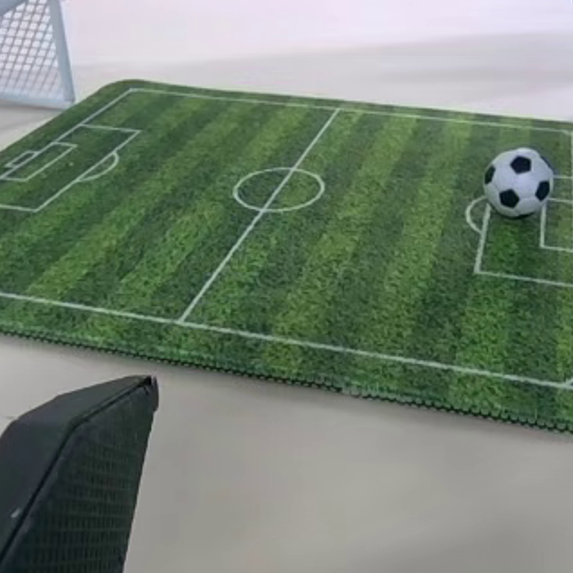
[request] To pick up the soccer ball, how wide is it across in mm? Number only.
[reply] 24
[request] Please report the distance between the lens and the soccer ball. (Unit: mm) Number only.
[reply] 239
